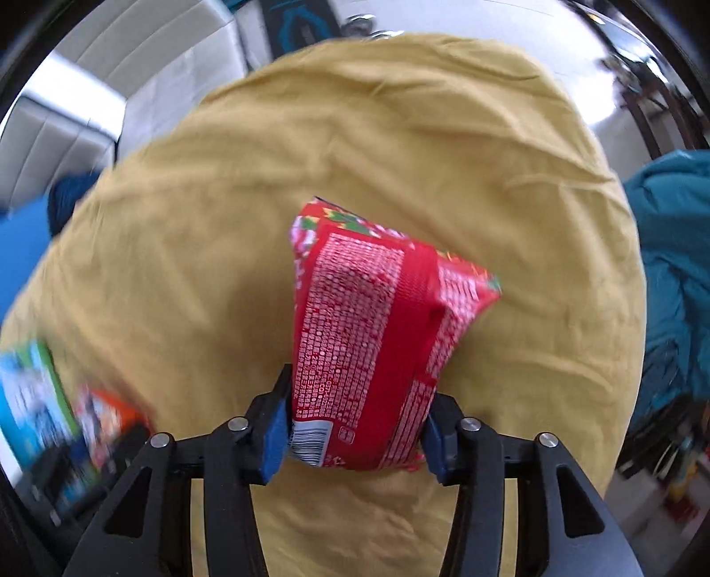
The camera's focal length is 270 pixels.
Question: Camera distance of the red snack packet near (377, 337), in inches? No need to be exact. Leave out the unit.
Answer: 3

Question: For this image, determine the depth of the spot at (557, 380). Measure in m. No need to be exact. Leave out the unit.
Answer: 0.10

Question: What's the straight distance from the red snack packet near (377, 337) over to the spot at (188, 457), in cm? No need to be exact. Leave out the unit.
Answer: 7

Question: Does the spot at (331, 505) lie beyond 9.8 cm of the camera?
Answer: yes

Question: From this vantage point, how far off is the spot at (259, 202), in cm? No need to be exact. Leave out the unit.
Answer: 11

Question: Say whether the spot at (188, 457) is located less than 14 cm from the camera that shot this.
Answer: yes

